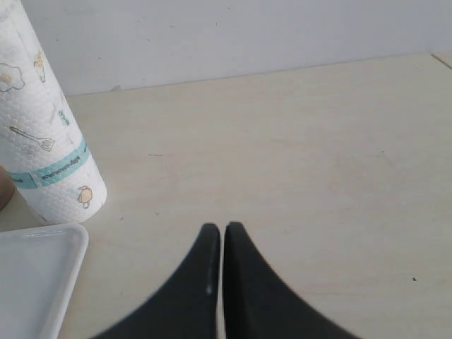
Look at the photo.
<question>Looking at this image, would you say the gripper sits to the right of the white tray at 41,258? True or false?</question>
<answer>true</answer>
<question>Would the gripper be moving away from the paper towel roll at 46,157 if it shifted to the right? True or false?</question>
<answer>true</answer>
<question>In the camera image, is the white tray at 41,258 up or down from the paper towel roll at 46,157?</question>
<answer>down</answer>
